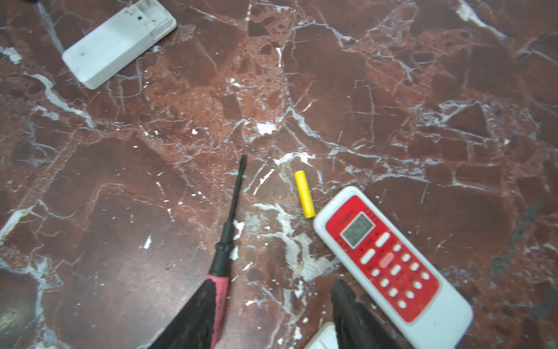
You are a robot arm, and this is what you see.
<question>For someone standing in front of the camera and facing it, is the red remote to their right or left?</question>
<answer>left</answer>
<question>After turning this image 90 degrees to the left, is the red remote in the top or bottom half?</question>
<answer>top</answer>
